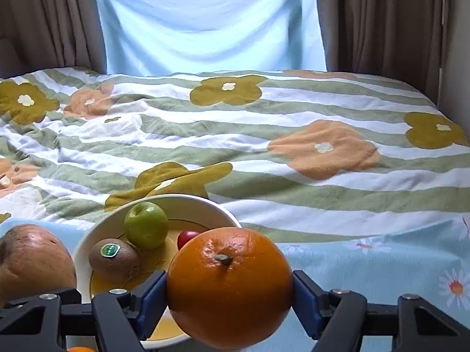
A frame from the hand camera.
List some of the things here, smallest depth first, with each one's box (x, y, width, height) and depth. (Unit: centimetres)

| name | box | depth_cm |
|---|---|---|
| green apple | [123, 202, 45, 47] | 34.0 |
| red cherry tomato | [177, 230, 24, 20] | 34.4 |
| white yellow plate | [73, 194, 168, 155] | 38.9 |

